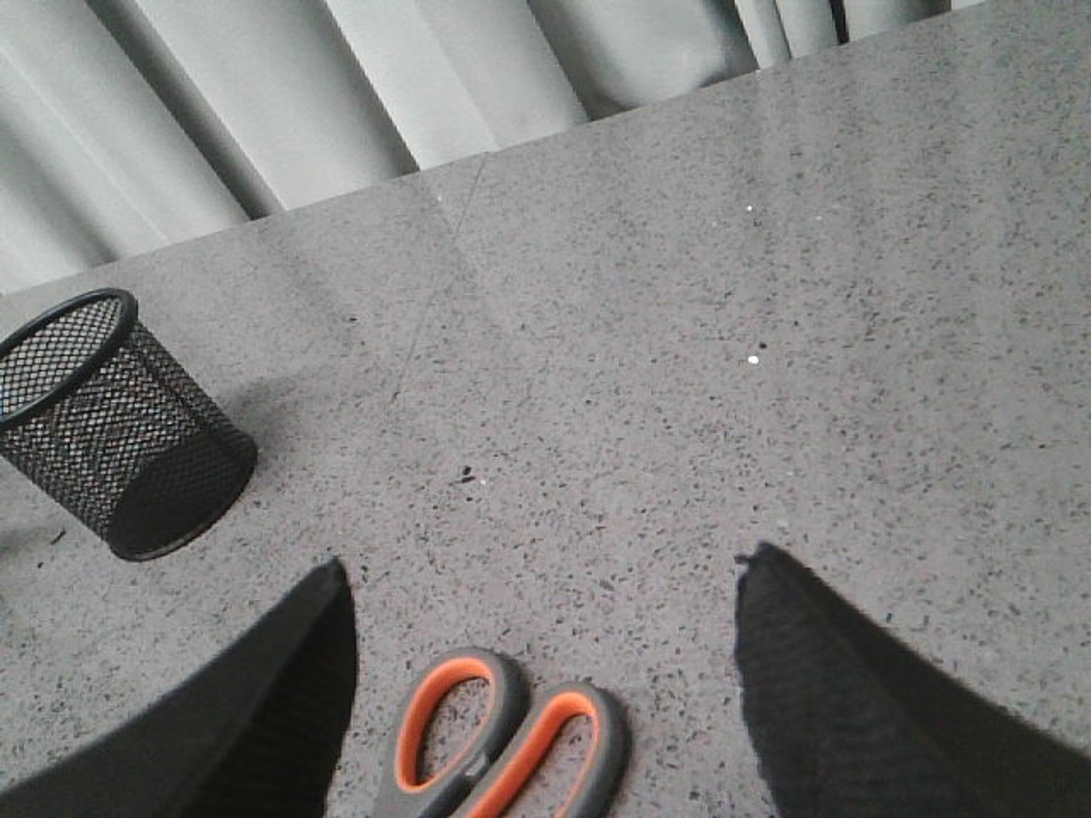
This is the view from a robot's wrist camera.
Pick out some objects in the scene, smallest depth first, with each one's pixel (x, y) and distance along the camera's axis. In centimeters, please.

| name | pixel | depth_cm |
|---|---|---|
| gray and orange scissors | [488, 774] | 25.0 |
| black mesh pen holder | [94, 411] | 36.5 |

